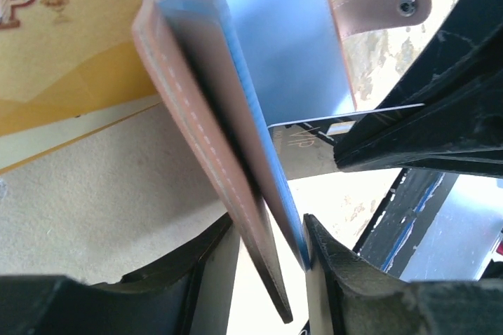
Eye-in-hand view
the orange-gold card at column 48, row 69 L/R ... Left.
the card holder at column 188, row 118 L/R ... Left.
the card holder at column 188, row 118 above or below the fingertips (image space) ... Above.
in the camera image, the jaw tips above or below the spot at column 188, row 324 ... Above.
